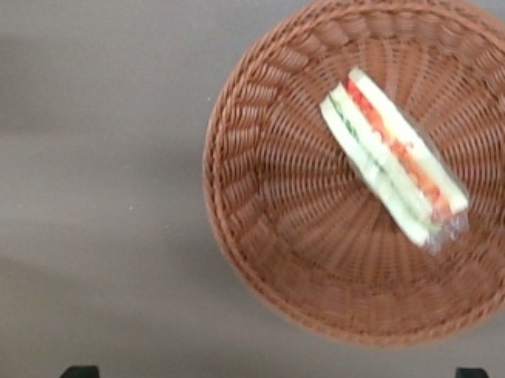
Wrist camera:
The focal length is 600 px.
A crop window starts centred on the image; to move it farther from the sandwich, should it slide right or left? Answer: left
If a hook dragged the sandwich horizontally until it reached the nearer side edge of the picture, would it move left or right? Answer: right
